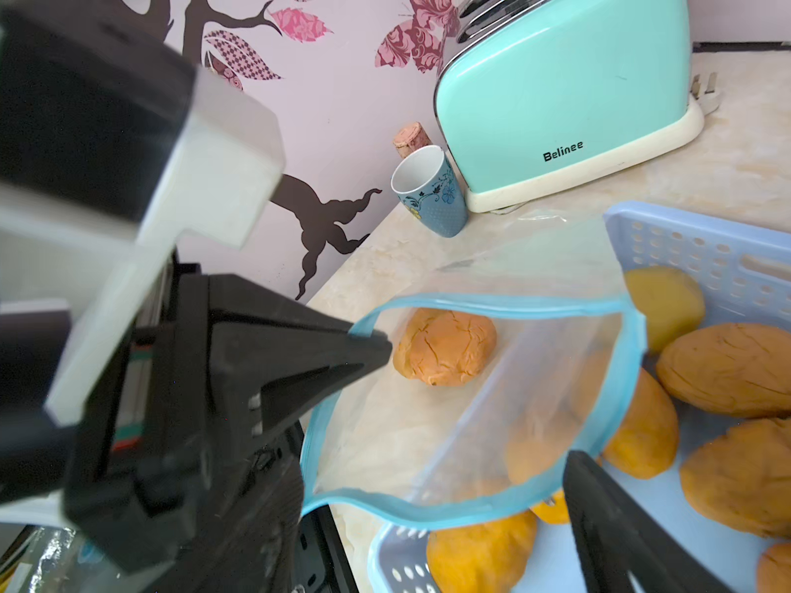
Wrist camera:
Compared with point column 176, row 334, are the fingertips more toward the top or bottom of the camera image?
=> Bottom.
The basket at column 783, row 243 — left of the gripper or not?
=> No.
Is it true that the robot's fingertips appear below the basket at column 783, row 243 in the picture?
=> Yes.
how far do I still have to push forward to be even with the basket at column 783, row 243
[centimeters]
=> 14 centimeters.
